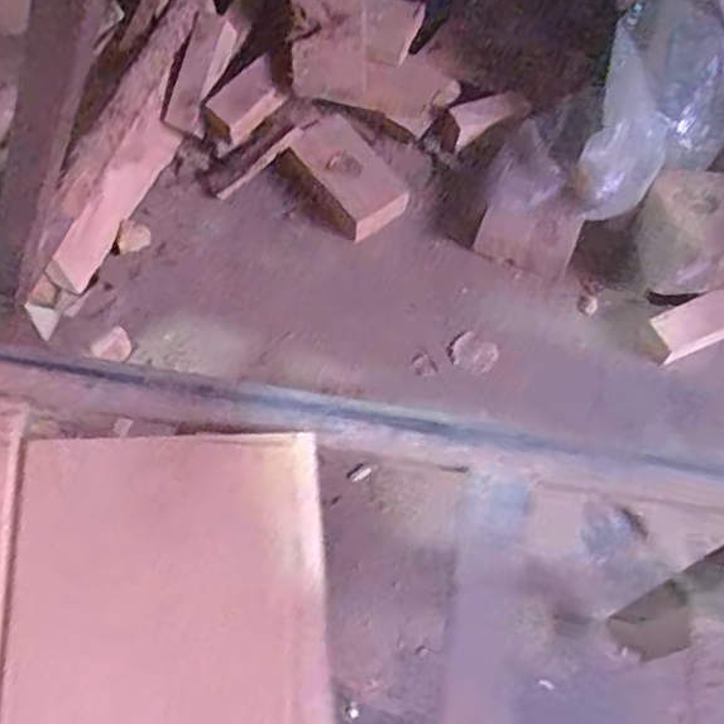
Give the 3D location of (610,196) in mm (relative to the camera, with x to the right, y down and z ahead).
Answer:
(305, -202, 986)

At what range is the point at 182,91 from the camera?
1.06 m

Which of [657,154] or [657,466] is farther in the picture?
[657,154]

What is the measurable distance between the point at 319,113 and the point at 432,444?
76.2 cm

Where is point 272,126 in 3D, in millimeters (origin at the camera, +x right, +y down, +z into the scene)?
(-125, -324, 1086)

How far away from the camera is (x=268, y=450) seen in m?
0.41

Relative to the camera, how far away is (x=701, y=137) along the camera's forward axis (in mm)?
998

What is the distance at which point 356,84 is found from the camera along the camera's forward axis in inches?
46.62

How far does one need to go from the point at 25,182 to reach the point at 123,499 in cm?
74.5

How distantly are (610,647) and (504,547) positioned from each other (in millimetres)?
137

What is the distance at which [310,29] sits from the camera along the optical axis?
3.539ft

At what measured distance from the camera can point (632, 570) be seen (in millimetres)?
782

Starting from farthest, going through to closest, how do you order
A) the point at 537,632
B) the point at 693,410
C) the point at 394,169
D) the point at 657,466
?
the point at 394,169, the point at 693,410, the point at 537,632, the point at 657,466

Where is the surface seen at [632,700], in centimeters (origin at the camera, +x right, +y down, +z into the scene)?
(25.8, 32.4, 73.9)

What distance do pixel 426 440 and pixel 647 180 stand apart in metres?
0.69

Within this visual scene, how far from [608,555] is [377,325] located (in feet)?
1.31

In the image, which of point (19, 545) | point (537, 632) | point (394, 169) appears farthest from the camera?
point (394, 169)

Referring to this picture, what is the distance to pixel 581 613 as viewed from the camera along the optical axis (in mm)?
771

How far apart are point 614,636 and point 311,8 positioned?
0.86m

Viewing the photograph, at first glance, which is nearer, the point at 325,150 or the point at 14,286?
the point at 14,286

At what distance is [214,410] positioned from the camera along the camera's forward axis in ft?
1.40

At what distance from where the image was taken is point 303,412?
429mm

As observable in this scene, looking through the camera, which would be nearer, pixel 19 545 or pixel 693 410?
pixel 19 545
